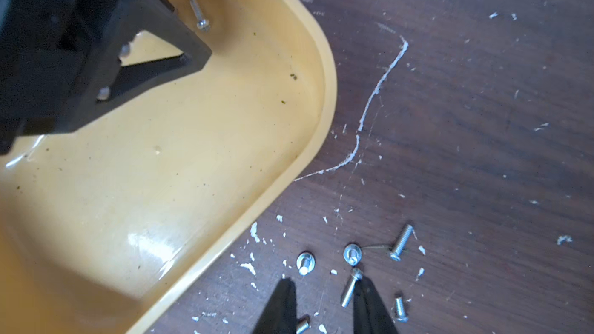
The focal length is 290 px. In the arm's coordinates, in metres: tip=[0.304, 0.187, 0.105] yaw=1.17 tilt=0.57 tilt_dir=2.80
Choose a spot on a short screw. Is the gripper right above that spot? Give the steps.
Short screw: at (355, 271)
Where the gripper would land: (325, 234)
Error right in the picture ≈ 0.019 m
Error up in the picture ≈ -0.022 m
Picture right, in the arm's axes = (cos(yaw), sin(yaw)) = (cos(1.17), sin(1.17)) = (0.390, 0.921)
Picture up, in the arm's axes = (-sin(yaw), cos(yaw)) = (-0.921, 0.390)
Move = error right × picture right + error up × picture up = 0.019 × (0.390, 0.921) + (-0.022) × (-0.921, 0.390) = (0.028, 0.009) m
New position = tip + move = (0.304, 0.187) + (0.028, 0.009) = (0.332, 0.196) m
Distance to move = √(0.028² + 0.009²) = 0.029 m
Lined up (within 0.02 m)? 0.029 ≥ 0.02, so no
